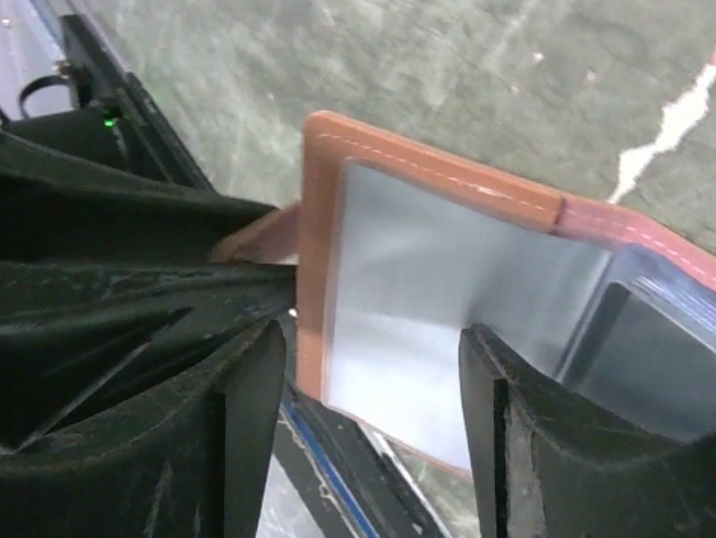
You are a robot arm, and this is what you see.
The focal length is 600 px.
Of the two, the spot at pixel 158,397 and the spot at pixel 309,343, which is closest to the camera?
spot at pixel 158,397
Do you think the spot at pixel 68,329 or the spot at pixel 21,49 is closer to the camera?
spot at pixel 68,329
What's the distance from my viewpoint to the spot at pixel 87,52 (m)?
0.358
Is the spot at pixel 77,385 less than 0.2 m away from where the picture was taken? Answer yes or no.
Yes
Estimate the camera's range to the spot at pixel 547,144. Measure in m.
0.129
